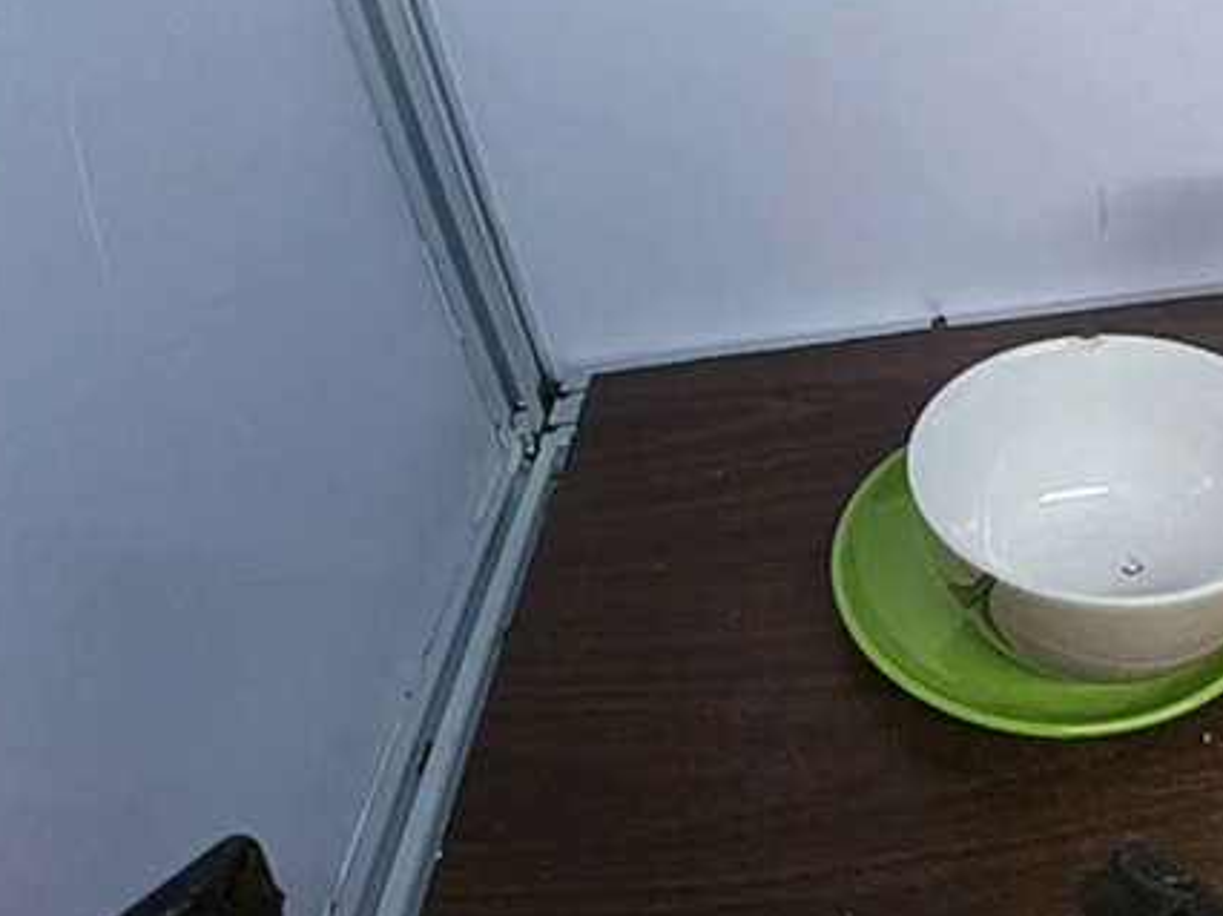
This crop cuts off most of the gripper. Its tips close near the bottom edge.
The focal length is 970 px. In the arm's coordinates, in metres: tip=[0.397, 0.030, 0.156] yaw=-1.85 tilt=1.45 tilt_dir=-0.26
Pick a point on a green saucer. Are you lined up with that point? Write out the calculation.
Green saucer: at (940, 653)
Spot straight below the gripper: below the picture
Offset right in the picture ≈ 0.050 m
Offset up in the picture ≈ 0.144 m
Picture right, in the arm's axes = (cos(yaw), sin(yaw)) = (cos(-1.85), sin(-1.85)) = (-0.276, -0.961)
Picture up, in the arm's axes = (-sin(yaw), cos(yaw)) = (0.961, -0.276)
Move = offset right × picture right + offset up × picture up = 0.050 × (-0.276, -0.961) + 0.144 × (0.961, -0.276) = (0.125, -0.088) m
New position = tip + move = (0.397, 0.030) + (0.125, -0.088) = (0.522, -0.058) m
Distance to move = √(0.125² + (-0.088)²) = 0.153 m
Lined up (within 0.02 m)? 0.153 ≥ 0.02, so no
